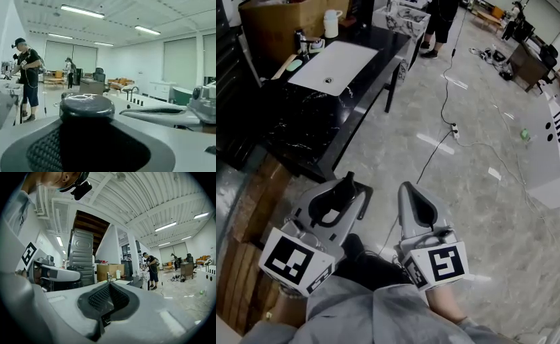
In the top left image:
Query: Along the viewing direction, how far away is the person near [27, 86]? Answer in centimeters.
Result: 202.7cm
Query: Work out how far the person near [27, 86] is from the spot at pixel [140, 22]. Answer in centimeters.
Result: 405.1cm
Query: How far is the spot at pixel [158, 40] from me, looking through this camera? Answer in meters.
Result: 5.210m
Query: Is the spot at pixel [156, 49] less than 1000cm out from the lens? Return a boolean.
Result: True
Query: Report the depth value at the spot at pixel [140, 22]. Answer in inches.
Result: 160.4in
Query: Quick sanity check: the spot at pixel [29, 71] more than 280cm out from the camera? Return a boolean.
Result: False
